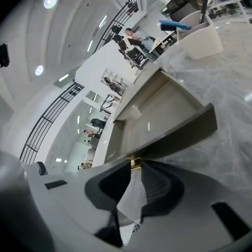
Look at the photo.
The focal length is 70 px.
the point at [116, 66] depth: 3.08 metres.
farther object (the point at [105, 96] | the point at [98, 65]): The point at [105, 96].
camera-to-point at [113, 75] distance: 3.49 metres.
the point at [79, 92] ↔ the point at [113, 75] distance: 2.29 metres.
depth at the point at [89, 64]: 3.11 metres.
